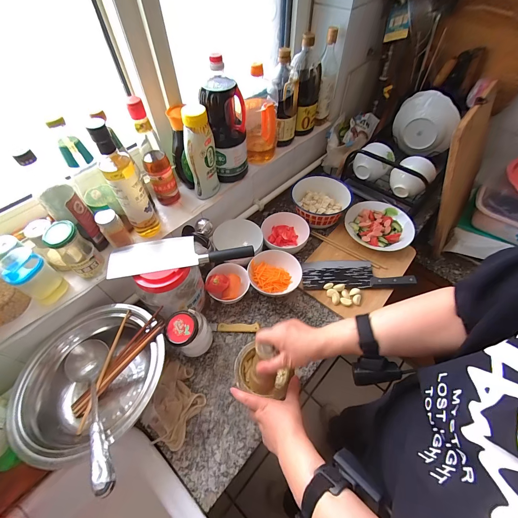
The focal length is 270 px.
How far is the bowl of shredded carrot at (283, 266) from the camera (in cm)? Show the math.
Endpoints: (247, 272), (302, 272)
True size ≈ 14.4 cm
Size in the image = 302 - 247 = 55 px
Depth = focal length × true size / size in the image = 270 × 14.4 / 55 = 70.7 cm
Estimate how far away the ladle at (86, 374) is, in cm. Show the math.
Endpoints: (87, 339), (96, 496)
True size ≈ 27.4 cm
Size in the image = √((96 - 87)² + (496 - 339)²) = 157 px
Depth = focal length × true size / size in the image = 270 × 27.4 / 157 = 47.1 cm
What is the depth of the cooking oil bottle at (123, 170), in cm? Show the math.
Endpoints: (88, 118), (155, 235)
True size ≈ 27.7 cm
Size in the image = √((155 - 88)² + (235 - 118)²) = 135 px
Depth = focal length × true size / size in the image = 270 × 27.7 / 135 = 55.4 cm
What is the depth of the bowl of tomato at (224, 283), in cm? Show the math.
Endpoints: (204, 283), (250, 283)
True size ≈ 11.7 cm
Size in the image = 250 - 204 = 46 px
Depth = focal length × true size / size in the image = 270 × 11.7 / 46 = 68.7 cm
